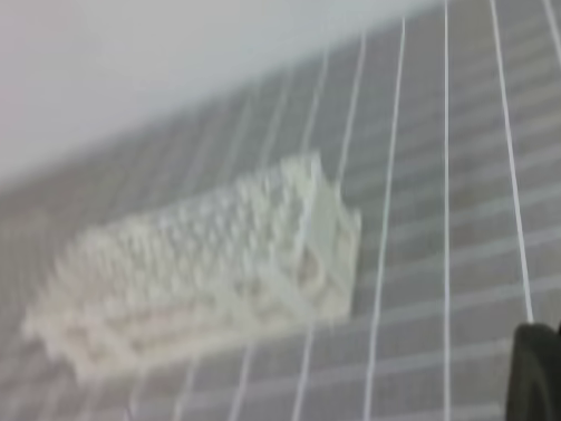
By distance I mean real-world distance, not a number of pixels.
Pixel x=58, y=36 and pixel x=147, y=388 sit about 53 centimeters from each other.
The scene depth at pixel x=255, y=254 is 43 centimeters.
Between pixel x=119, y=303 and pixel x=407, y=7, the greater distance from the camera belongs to pixel x=407, y=7.
